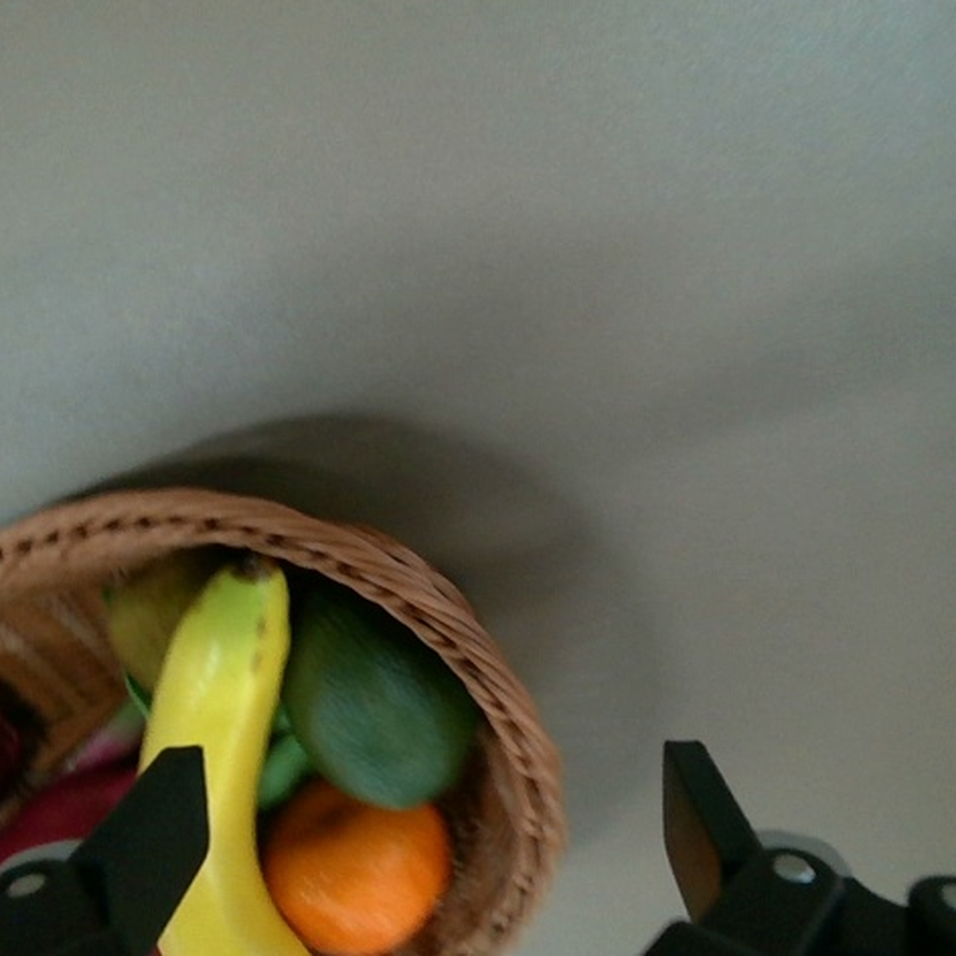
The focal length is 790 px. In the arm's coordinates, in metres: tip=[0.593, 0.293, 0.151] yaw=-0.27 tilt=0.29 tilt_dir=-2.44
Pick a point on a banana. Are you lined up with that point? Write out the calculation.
Banana: pixel (223, 671)
Spot straight below the gripper: (519, 490)
Offset right in the image: about -0.084 m
Offset up in the image: about -0.030 m
Image right, in the arm's axes = (cos(yaw), sin(yaw)) = (cos(-0.27), sin(-0.27)) = (0.964, -0.267)
Image up, in the arm's axes = (-sin(yaw), cos(yaw)) = (0.267, 0.964)
Move = offset right * image right + offset up * image up = -0.084 * (0.964, -0.267) + (-0.030) * (0.267, 0.964) = (-0.089, -0.006) m
Goal = tip + move = (0.593, 0.293) + (-0.089, -0.006) = (0.504, 0.287) m
Length of the move = sqrt((-0.089)^2 + (-0.006)^2) = 0.089 m
Lined up (within 0.02 m)? 0.089 >= 0.02, so no
